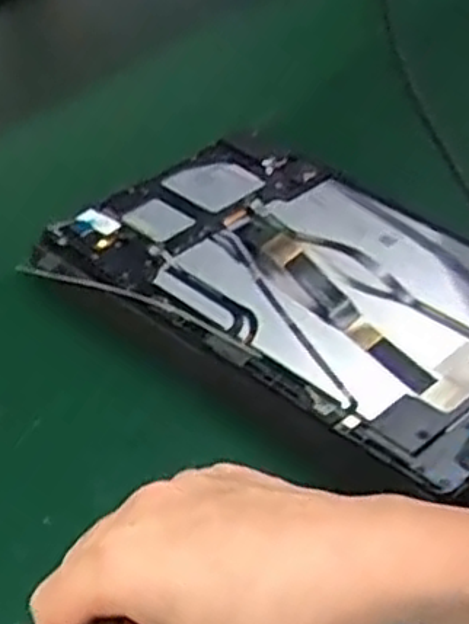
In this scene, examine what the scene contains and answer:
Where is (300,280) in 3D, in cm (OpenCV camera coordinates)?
(3.0, -1.3, 43.8)

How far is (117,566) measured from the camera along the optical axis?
226 mm

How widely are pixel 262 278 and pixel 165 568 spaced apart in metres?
0.239

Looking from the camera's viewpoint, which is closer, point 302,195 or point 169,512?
point 169,512

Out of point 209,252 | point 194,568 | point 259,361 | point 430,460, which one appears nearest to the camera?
point 194,568

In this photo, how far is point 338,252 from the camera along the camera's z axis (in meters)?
0.447

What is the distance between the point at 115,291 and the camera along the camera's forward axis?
0.430m

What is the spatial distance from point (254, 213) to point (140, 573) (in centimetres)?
28.6

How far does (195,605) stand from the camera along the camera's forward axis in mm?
218

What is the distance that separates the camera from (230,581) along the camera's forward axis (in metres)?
0.218

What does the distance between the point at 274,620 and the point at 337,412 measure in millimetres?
164

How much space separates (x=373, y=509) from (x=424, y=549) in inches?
0.71

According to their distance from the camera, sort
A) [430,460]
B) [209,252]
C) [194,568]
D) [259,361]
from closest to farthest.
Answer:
[194,568]
[430,460]
[259,361]
[209,252]

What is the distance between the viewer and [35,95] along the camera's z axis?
3.772 ft

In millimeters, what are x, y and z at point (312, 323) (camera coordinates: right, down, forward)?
(35, 6, 426)

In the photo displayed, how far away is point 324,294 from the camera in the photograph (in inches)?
16.93

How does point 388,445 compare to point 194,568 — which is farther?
point 388,445

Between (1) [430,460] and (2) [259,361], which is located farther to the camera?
(2) [259,361]

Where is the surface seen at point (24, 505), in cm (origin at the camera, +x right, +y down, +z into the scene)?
(-8.4, 7.7, 36.0)

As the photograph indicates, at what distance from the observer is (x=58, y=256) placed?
45.4cm

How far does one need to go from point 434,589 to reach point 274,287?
0.232 meters

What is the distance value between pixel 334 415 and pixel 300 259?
0.097 m

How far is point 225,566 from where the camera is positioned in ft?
0.722
